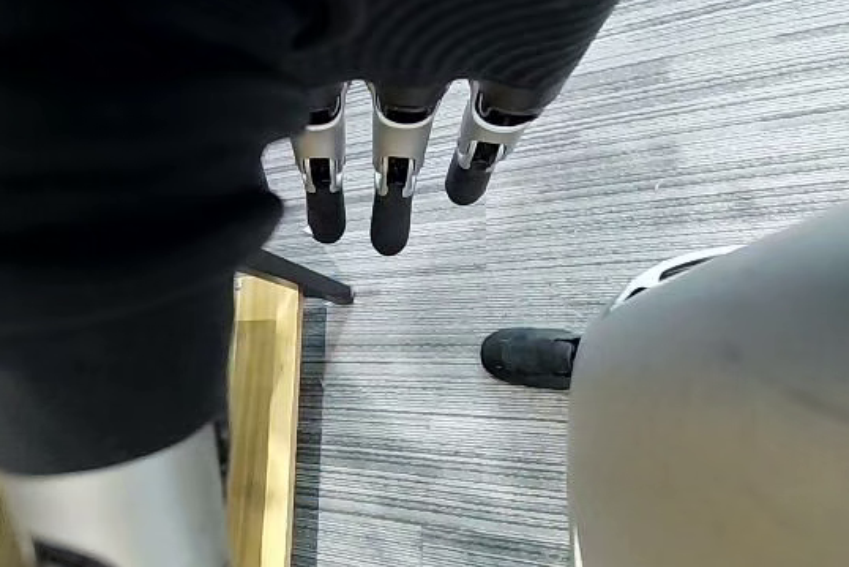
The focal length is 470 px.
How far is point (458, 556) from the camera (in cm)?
52.8
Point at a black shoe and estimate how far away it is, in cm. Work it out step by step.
Position in the image: (518, 356)
Edge pixels: (524, 386), (531, 329)
Apparent size = sqrt((531 - 524)^2 + (386 - 329)^2) = 57 px
Real size: about 6.2 cm
Distance from the camera = focal length * real size / apparent size = 470 * 6.2 / 57 = 51.1 cm
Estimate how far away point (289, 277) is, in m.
0.524
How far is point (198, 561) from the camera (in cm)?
6.6
